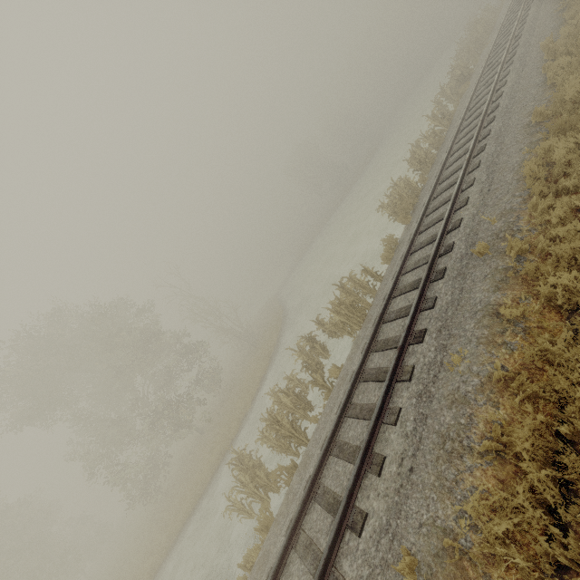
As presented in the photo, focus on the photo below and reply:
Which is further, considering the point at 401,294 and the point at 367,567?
the point at 401,294

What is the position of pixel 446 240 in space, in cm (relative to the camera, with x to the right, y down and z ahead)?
(467, -147, 866)

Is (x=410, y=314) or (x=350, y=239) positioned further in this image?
(x=350, y=239)

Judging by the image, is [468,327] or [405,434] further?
[468,327]

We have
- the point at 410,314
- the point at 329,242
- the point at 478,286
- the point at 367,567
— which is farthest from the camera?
the point at 329,242

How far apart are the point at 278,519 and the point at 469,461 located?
5.74m

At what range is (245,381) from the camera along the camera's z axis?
23547mm

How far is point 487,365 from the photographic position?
17.0 feet

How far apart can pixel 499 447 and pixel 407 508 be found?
181 centimetres

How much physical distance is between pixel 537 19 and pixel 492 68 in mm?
2496

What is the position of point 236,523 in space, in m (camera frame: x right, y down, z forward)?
(-2.10, 9.22, 11.46)

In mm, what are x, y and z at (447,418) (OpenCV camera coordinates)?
(2781, 2268, 5129)

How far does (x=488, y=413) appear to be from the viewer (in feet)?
15.4

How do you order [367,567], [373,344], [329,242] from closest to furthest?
[367,567]
[373,344]
[329,242]

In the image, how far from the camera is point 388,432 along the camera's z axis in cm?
595

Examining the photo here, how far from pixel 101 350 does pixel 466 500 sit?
25.8 m

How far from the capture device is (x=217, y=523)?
1318 centimetres

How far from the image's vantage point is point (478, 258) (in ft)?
23.1

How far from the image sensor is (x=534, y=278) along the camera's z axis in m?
5.31
